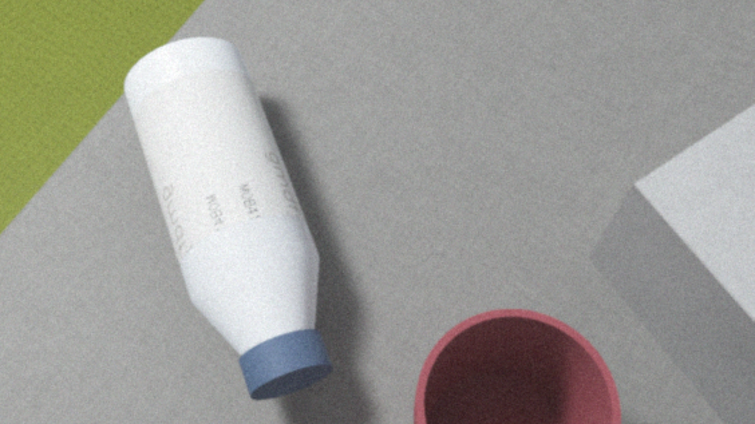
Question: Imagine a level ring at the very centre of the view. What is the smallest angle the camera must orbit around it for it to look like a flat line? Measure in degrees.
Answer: 67

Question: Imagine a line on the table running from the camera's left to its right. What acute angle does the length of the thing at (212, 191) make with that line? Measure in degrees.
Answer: 69

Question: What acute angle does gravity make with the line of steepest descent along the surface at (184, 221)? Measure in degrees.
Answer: 44

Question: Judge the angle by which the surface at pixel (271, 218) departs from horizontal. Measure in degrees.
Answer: 29

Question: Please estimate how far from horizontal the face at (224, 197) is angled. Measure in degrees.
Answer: 2

